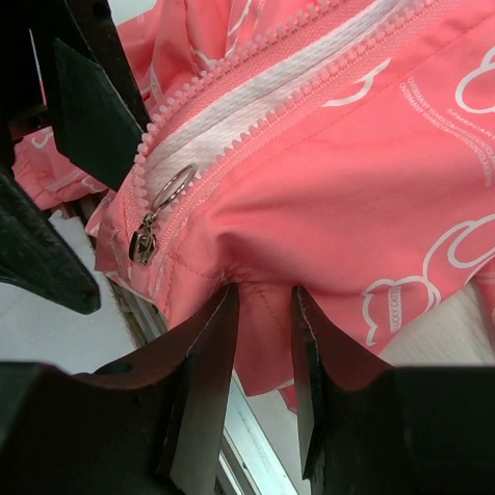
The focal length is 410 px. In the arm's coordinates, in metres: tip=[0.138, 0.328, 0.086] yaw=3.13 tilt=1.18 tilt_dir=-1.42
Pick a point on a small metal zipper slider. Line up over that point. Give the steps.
Small metal zipper slider: at (142, 240)
Where the gripper would land: (263, 297)
Offset right in the picture ≈ -0.025 m
Offset up in the picture ≈ 0.014 m
Picture right, in the arm's axes = (cos(yaw), sin(yaw)) = (cos(3.13), sin(3.13)) = (-1.000, 0.012)
Picture up, in the arm's axes = (-sin(yaw), cos(yaw)) = (-0.012, -1.000)
Move = offset right × picture right + offset up × picture up = -0.025 × (-1.000, 0.012) + 0.014 × (-0.012, -1.000) = (0.025, -0.014) m
New position = tip + move = (0.138, 0.328) + (0.025, -0.014) = (0.163, 0.314) m
Distance to move = √(0.025² + (-0.014)²) = 0.029 m
Lined up to begin with (within 0.02 m)? 0.029 ≥ 0.02, so no
